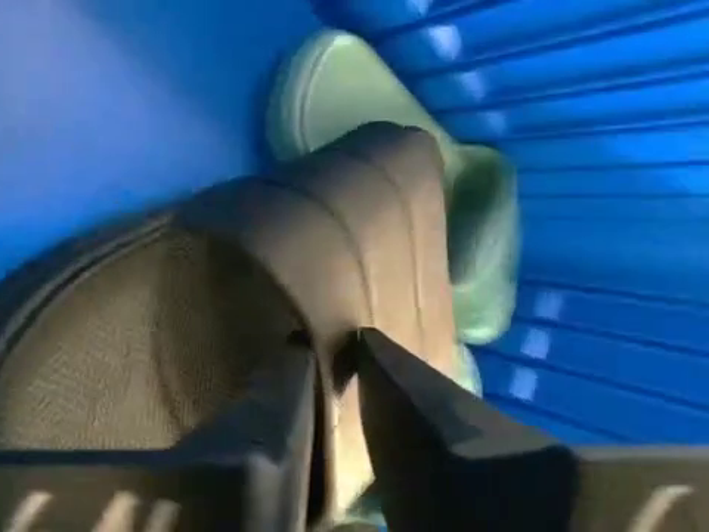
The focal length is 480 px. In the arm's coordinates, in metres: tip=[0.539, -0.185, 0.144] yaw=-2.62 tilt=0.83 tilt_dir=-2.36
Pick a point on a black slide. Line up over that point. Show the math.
Black slide: pixel (110, 325)
Where the gripper would land: (334, 347)
Gap right in the picture ≈ -0.015 m
Gap up in the picture ≈ -0.008 m (measured parallel to the ground, though from here the point appears above the landing spot)
Picture right, in the arm's axes = (cos(yaw), sin(yaw)) = (cos(-2.62), sin(-2.62)) = (-0.867, -0.498)
Picture up, in the arm's axes = (-sin(yaw), cos(yaw)) = (0.498, -0.867)
Move = gap right × picture right + gap up × picture up = -0.015 × (-0.867, -0.498) + (-0.008) × (0.498, -0.867) = (0.009, 0.014) m
Goal = tip + move = (0.539, -0.185) + (0.009, 0.014) = (0.548, -0.171) m
Length of the move = √(0.009² + 0.014²) = 0.017 m
Lined up before moving (within 0.02 m)? 0.017 < 0.02, so yes
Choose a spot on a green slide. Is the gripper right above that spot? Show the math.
Green slide: pixel (330, 74)
Where the gripper would land: (334, 347)
Gap right in the picture ≈ 0.106 m
Gap up in the picture ≈ 0.090 m
Picture right, in the arm's axes = (cos(yaw), sin(yaw)) = (cos(-2.62), sin(-2.62)) = (-0.867, -0.498)
Picture up, in the arm's axes = (-sin(yaw), cos(yaw)) = (0.498, -0.867)
Move = gap right × picture right + gap up × picture up = 0.106 × (-0.867, -0.498) + 0.090 × (0.498, -0.867) = (-0.047, -0.131) m
Goal = tip + move = (0.539, -0.185) + (-0.047, -0.131) = (0.492, -0.316) m
Length of the move = √((-0.047)² + (-0.131)²) = 0.139 m
Lined up (within 0.02 m)? 0.139 ≥ 0.02, so no
